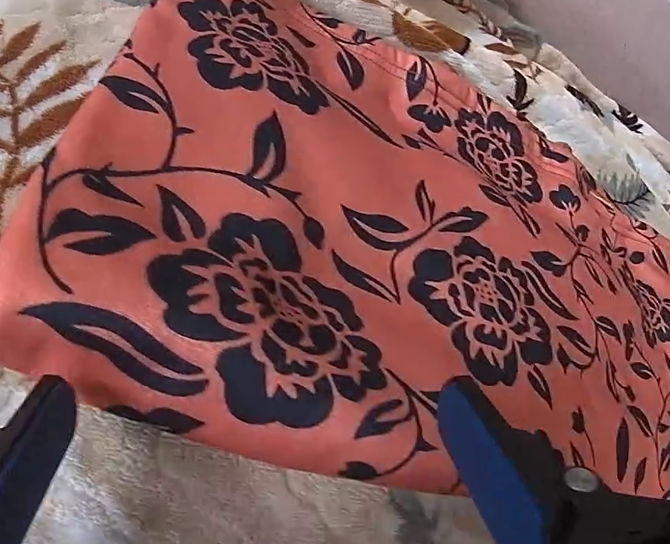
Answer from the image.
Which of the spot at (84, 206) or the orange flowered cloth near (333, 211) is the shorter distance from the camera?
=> the spot at (84, 206)
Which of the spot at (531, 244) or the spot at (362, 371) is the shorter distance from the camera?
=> the spot at (362, 371)
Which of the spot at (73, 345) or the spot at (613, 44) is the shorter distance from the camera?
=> the spot at (73, 345)
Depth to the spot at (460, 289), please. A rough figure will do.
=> 19cm
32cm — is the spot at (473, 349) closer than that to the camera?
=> yes
